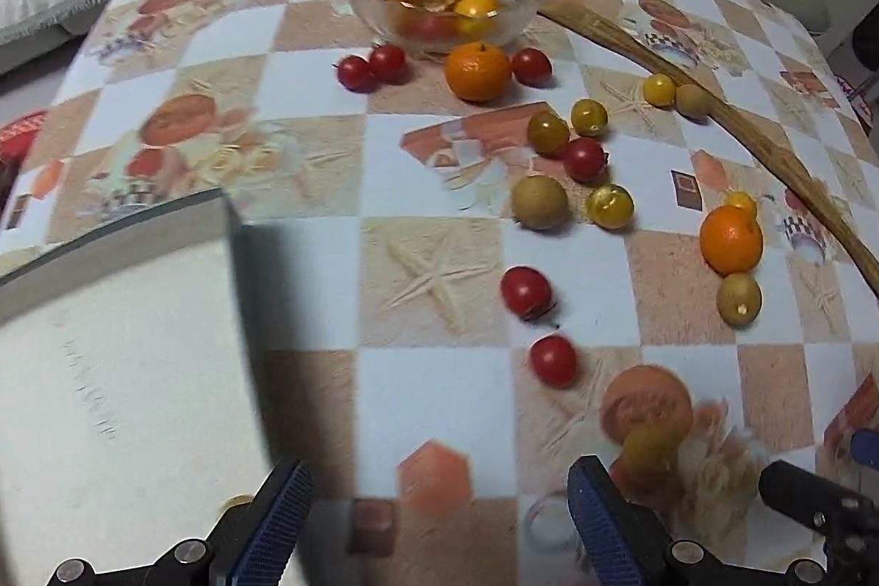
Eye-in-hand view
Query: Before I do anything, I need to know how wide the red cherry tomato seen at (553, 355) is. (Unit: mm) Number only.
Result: 19
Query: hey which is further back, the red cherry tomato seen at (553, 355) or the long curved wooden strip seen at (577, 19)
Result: long curved wooden strip
